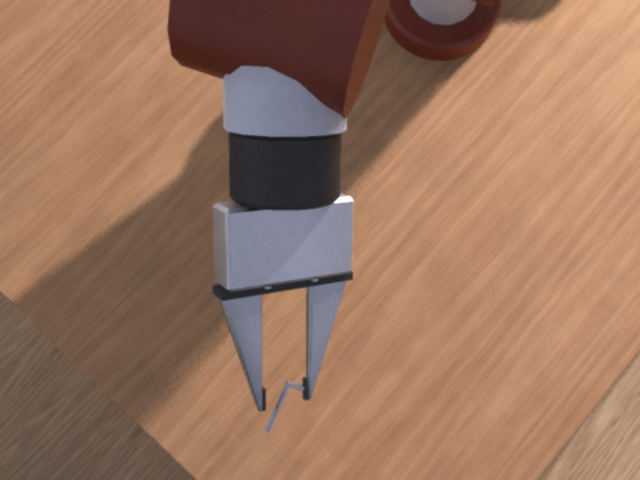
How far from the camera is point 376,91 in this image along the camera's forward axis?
85.2 cm

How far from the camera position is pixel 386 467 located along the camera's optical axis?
2.475 ft

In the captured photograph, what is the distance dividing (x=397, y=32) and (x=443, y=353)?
35.4cm

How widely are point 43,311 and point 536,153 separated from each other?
1.816 ft

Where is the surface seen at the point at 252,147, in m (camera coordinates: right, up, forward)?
(-0.040, 0.054, 0.446)

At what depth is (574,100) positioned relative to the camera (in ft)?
2.78

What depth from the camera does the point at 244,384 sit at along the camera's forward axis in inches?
30.52

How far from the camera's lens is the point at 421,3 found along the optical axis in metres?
0.81

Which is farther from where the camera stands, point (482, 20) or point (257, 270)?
point (482, 20)

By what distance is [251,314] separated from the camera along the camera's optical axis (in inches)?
19.19

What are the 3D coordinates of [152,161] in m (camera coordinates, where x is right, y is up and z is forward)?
(-0.184, 0.086, 0.834)

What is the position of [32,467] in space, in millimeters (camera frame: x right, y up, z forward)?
(-516, -408, 1367)

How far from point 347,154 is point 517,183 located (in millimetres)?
187

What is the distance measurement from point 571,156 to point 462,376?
0.27 m

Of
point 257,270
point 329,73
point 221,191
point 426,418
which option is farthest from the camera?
point 221,191

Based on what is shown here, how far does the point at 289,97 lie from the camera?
43.1cm

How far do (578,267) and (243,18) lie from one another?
522 mm

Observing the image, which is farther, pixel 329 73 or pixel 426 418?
pixel 426 418

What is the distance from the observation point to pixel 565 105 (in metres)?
0.85

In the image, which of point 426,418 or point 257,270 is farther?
point 426,418

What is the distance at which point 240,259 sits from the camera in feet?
1.52

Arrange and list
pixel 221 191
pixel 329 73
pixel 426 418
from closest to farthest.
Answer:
pixel 329 73
pixel 426 418
pixel 221 191

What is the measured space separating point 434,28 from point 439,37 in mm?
12
